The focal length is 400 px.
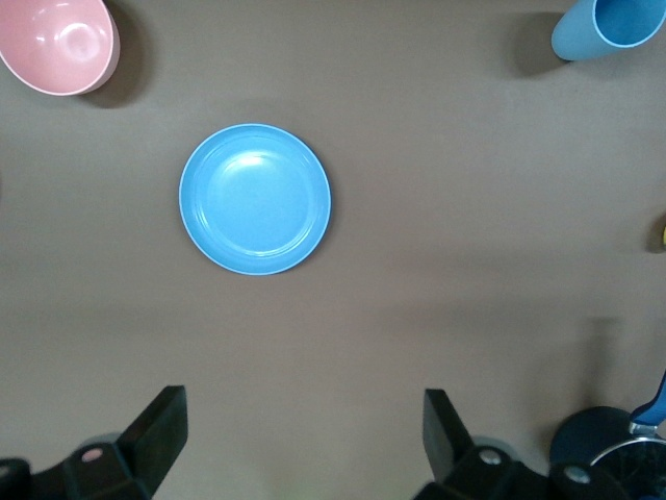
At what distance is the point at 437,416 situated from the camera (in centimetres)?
12.7

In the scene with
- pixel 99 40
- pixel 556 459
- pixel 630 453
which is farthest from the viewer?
pixel 556 459

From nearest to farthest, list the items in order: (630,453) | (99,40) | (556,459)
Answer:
1. (99,40)
2. (630,453)
3. (556,459)

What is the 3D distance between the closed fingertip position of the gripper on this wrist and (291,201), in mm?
405

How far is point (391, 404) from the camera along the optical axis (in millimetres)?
619

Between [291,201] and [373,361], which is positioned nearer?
[291,201]

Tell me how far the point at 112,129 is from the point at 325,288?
35.6cm

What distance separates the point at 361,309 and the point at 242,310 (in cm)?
17.2

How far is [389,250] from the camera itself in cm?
56.9

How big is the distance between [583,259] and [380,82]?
38.2cm

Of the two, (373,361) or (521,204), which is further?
(373,361)

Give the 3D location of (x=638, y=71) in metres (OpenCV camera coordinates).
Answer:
(0.398, -0.237, 0.525)

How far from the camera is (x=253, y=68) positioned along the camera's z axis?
0.517 meters

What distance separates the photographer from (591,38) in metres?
0.447

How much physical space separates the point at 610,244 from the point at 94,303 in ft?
2.457

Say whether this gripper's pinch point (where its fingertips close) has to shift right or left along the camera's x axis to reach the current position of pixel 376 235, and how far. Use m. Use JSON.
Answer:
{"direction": "right", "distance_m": 0.067}

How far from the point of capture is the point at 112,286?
574mm

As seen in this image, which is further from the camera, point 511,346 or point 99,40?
point 511,346

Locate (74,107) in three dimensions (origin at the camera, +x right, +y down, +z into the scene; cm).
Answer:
(-34.3, -18.9, 52.3)

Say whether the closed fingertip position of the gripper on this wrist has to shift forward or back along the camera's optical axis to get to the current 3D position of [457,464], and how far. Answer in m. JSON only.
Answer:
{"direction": "back", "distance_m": 0.056}

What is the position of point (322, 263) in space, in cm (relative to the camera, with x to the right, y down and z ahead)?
(-1.9, 1.6, 57.1)

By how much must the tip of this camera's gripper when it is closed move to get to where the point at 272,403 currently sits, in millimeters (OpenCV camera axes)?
(-86, 173, 452)

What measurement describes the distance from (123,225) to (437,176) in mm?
439

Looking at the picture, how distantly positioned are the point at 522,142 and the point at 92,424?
76.0cm

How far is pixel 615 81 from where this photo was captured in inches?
20.76

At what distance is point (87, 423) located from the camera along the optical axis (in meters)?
0.619

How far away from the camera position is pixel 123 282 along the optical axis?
57.3 cm
